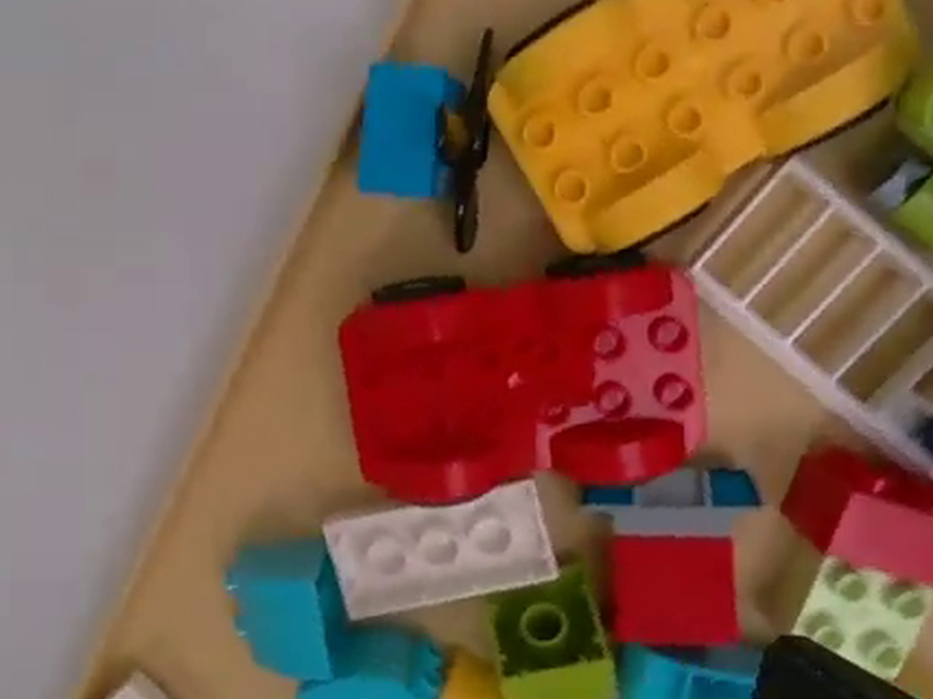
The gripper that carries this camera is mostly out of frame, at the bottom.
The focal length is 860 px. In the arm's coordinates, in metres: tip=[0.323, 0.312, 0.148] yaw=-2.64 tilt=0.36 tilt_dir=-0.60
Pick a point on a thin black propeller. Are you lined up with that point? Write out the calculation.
Thin black propeller: at (473, 145)
Going straight down, the gripper lands at: (435, 429)
Error right in the image: about 0.009 m
Error up in the image: about 0.077 m
Image right, in the arm's axes = (cos(yaw), sin(yaw)) = (cos(-2.64), sin(-2.64)) = (-0.877, -0.481)
Image up, in the arm's axes = (-sin(yaw), cos(yaw)) = (0.481, -0.877)
Move = error right * image right + error up * image up = 0.009 * (-0.877, -0.481) + 0.077 * (0.481, -0.877) = (0.029, -0.072) m
Target = tip + move = (0.323, 0.312) + (0.029, -0.072) = (0.352, 0.240) m
Length of the move = sqrt(0.029^2 + (-0.072)^2) = 0.078 m
Lined up (within 0.02 m)? 0.078 >= 0.02, so no
